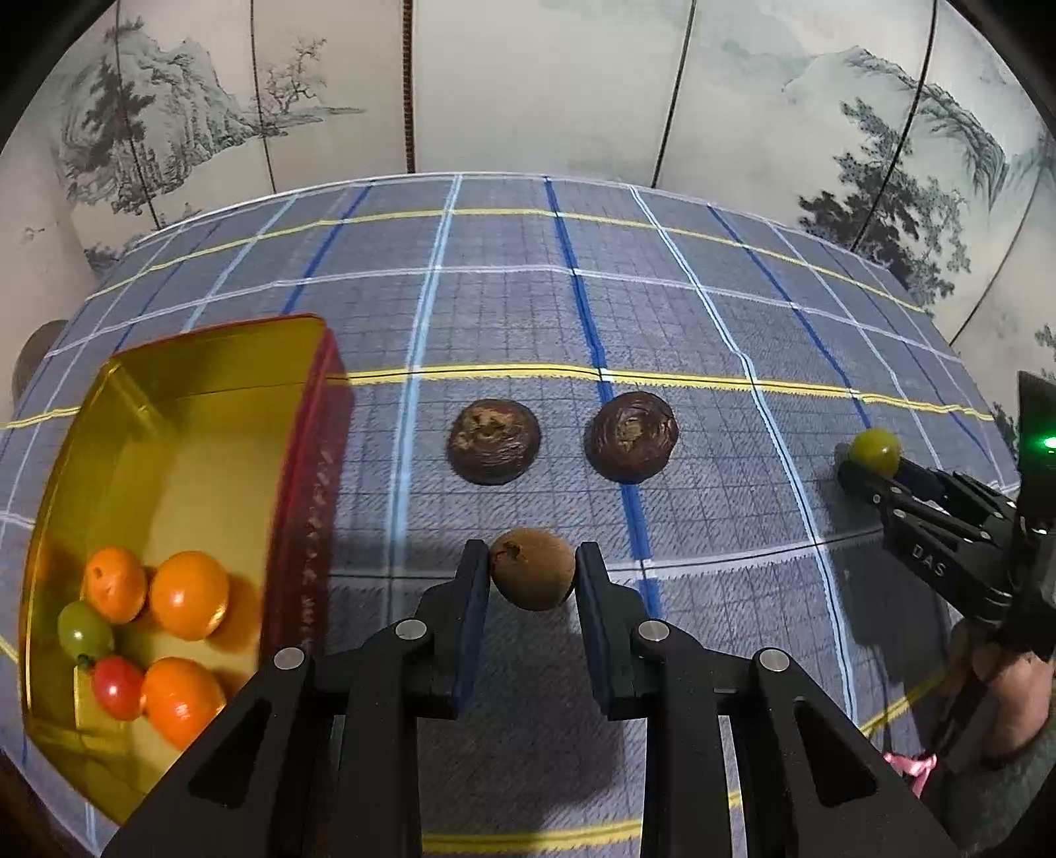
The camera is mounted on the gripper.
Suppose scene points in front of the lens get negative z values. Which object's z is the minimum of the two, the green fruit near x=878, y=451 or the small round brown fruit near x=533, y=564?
The green fruit
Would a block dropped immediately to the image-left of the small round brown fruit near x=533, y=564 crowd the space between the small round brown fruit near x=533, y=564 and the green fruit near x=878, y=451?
No
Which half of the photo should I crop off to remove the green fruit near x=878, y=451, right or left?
Right
